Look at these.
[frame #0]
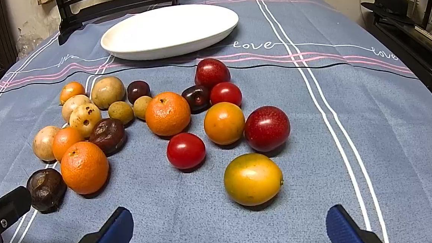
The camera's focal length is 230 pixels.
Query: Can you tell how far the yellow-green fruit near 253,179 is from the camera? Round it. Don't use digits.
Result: six inches
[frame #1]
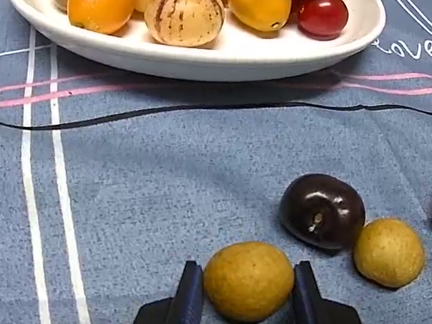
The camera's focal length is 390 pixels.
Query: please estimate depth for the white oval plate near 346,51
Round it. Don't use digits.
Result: seven inches
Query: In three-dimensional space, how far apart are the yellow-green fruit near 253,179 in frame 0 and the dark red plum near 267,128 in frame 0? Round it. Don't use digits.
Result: two inches
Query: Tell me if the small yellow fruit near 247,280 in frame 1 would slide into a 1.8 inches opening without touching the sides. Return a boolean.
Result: true
